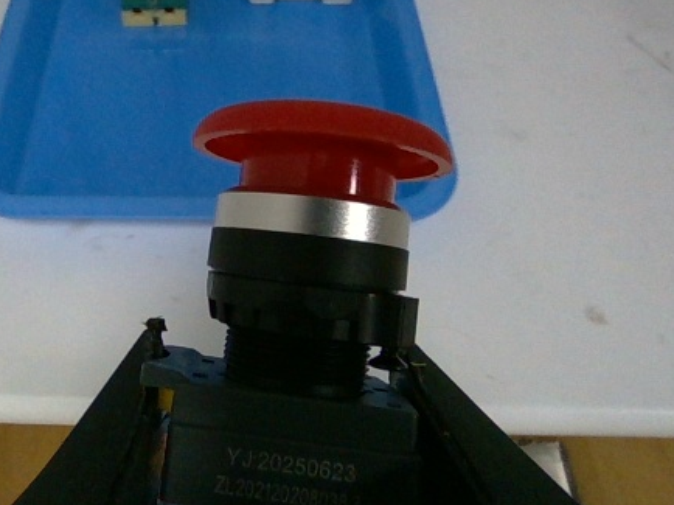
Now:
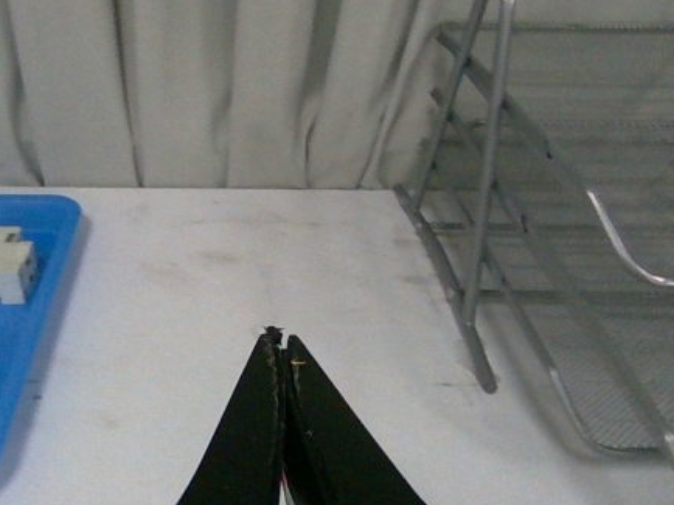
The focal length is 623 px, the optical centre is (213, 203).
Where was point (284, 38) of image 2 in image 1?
out of view
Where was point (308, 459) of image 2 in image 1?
on the gripper
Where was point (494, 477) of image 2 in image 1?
[595, 183]
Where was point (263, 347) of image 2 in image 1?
on the gripper
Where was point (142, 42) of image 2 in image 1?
out of view
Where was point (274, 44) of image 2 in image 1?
out of view
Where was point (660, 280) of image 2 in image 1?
out of view
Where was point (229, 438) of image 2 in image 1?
on the gripper
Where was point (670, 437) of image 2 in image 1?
out of view
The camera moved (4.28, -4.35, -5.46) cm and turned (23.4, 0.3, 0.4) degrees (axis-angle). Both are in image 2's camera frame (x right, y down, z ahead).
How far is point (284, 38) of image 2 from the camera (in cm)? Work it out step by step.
Same point in image 1: out of view, so can't triangulate
Depth by eye ≈ 55.5 cm
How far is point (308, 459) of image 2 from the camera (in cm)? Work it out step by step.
Same point in image 1: it moves with the camera, so can't triangulate
Depth by eye ≈ 7.4 cm
